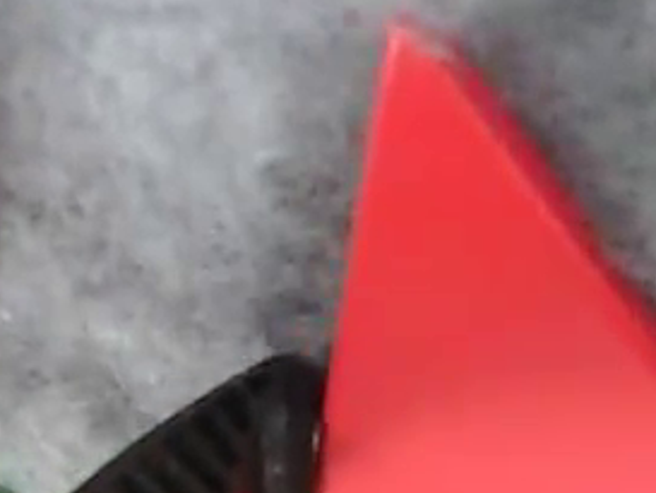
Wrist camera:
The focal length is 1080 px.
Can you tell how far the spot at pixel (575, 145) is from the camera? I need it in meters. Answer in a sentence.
The range from the camera to the spot at pixel (575, 145) is 0.097 m.

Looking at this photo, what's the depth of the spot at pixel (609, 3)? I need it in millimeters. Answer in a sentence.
From the lens, the spot at pixel (609, 3) is about 89 mm away.

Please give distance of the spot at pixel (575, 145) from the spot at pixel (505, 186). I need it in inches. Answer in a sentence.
Measured in 3D, the distance from the spot at pixel (575, 145) to the spot at pixel (505, 186) is 0.3 in.

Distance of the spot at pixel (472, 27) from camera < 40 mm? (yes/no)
no

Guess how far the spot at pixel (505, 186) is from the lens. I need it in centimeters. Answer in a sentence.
Looking through the camera, the spot at pixel (505, 186) is about 9.5 cm away.

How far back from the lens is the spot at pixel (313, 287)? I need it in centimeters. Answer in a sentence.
The spot at pixel (313, 287) is at a depth of 11.1 cm.

